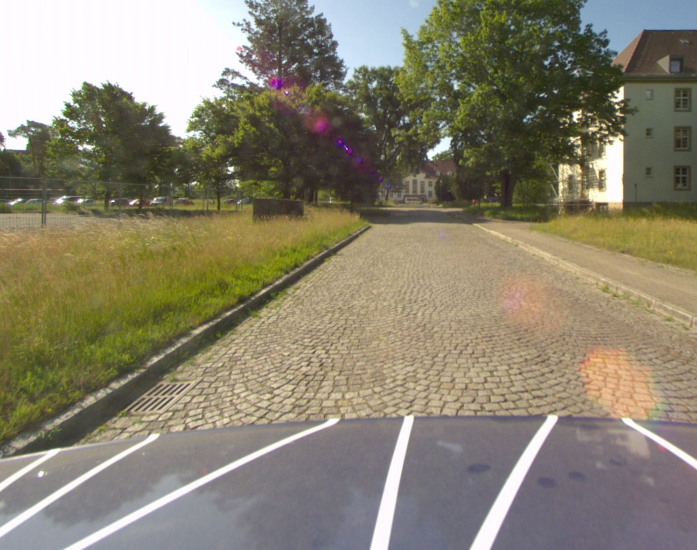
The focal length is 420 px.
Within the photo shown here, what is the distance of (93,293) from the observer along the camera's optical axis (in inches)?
235

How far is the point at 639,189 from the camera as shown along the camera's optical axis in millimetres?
33488

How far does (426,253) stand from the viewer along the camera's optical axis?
40.2 ft

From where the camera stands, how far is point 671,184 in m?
33.0

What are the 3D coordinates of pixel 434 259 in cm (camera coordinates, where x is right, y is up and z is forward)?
(233, 42, 1113)

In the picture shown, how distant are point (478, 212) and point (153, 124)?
93.7 feet

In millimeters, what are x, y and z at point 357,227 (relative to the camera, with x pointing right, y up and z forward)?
(532, 2325, 20425)

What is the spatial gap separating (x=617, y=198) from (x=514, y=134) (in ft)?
45.7

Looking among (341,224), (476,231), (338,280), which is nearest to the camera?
(338,280)

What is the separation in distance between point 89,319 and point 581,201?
4836 centimetres

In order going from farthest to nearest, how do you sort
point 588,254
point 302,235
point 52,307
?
point 302,235 → point 588,254 → point 52,307

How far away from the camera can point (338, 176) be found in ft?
114

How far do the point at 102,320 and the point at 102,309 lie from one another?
538 millimetres

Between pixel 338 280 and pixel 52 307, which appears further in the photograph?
pixel 338 280

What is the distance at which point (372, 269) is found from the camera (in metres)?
10.3

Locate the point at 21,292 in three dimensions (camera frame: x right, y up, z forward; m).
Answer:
(-3.79, -0.14, 5.75)

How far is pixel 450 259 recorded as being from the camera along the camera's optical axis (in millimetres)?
11077

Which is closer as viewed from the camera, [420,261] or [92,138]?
[420,261]

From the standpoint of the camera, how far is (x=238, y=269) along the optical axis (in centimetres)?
857

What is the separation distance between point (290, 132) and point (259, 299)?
27.9 m

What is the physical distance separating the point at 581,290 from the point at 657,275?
68.8 inches

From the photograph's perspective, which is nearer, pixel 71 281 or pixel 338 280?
pixel 71 281

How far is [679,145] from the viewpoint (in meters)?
37.9
